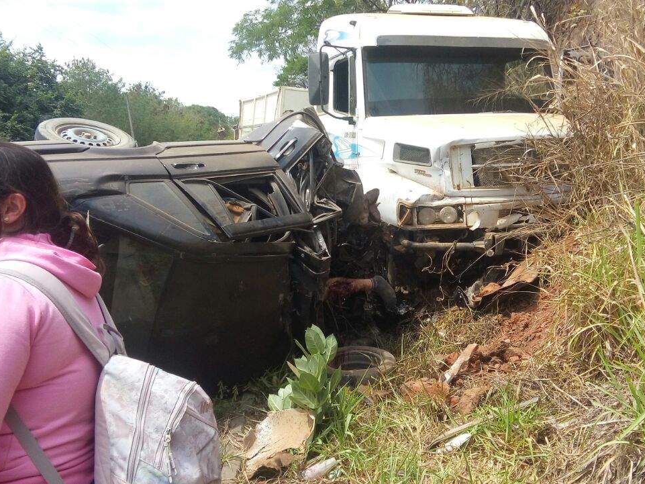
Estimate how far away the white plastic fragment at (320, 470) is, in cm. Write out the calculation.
Opposite edges: (302, 478), (338, 460)
Physical size ≈ 20.7 cm
Size in pixels = √((338 − 302)² + (478 − 460)²) = 40 px
Focal length ≈ 610 px
Depth = focal length × physical size ÷ size in pixels = 610 × 20.7 ÷ 40 = 315.7 cm
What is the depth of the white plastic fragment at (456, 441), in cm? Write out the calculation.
Opposite edges: (437, 453), (471, 433)
Physical size ≈ 20.1 cm
Size in pixels = √((471 − 437)² + (453 − 433)²) = 39 px
Depth = focal length × physical size ÷ size in pixels = 610 × 20.1 ÷ 39 = 314.4 cm
